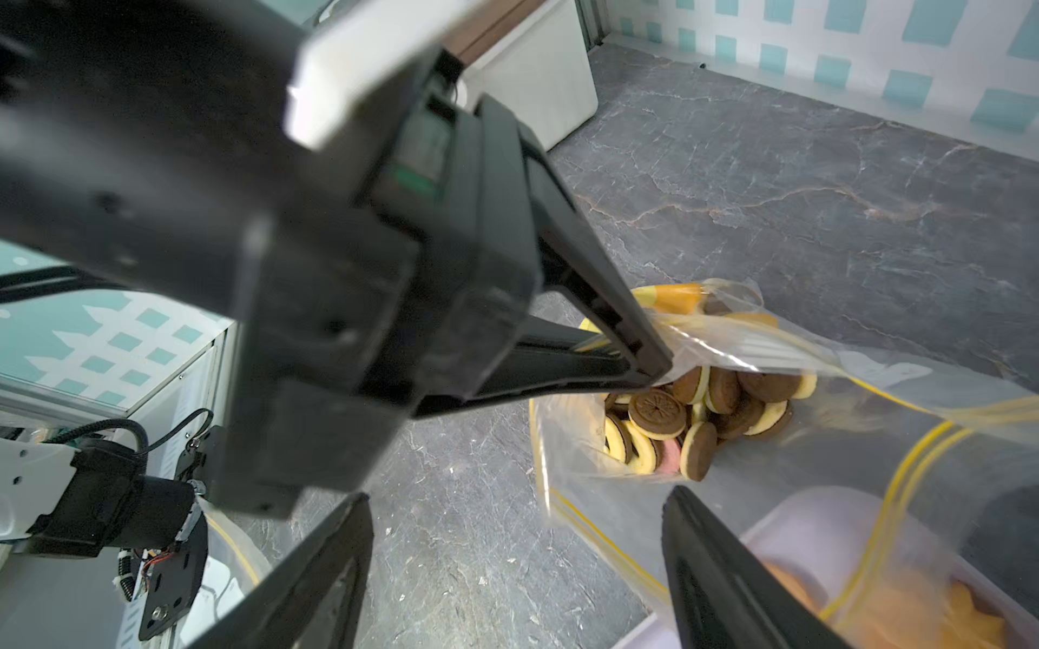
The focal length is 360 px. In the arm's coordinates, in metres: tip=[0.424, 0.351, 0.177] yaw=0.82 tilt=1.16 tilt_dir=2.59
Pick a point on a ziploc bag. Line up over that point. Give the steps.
Ziploc bag: pixel (853, 501)
Going straight down, the gripper lands at: (628, 571)
Error right in the image ~ 0.116 m
Error up in the image ~ 0.024 m
Image right, in the arm's axes = (cos(yaw), sin(yaw)) = (cos(0.82), sin(0.82)) = (0.682, 0.731)
Image up, in the arm's axes = (-sin(yaw), cos(yaw)) = (-0.731, 0.682)
Move = error right * image right + error up * image up = 0.116 * (0.682, 0.731) + 0.024 * (-0.731, 0.682) = (0.062, 0.101) m
New position = tip + move = (0.424, 0.351) + (0.062, 0.101) = (0.486, 0.452) m
Distance to move = sqrt(0.062**2 + 0.101**2) = 0.119 m
Lined up to begin with (within 0.02 m)? 0.119 >= 0.02, so no
